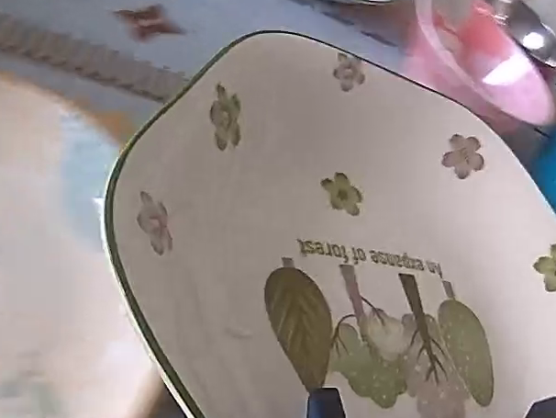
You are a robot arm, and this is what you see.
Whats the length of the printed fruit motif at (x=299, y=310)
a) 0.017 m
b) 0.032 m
b) 0.032 m
